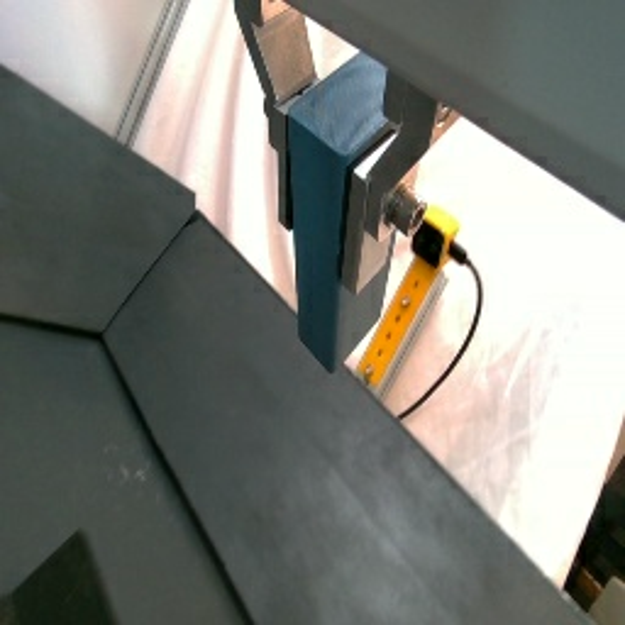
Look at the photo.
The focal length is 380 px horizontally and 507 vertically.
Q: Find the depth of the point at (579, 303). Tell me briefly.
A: 393 millimetres or so.
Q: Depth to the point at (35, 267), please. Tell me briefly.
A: Estimated at 414 millimetres.
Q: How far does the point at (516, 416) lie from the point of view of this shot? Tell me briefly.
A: It's about 389 millimetres away.
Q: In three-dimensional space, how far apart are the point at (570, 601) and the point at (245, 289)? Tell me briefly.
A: roughly 415 millimetres
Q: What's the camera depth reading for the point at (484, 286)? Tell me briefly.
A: Depth: 470 millimetres.
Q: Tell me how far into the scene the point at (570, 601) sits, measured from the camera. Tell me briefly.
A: Roughly 310 millimetres from the viewpoint.
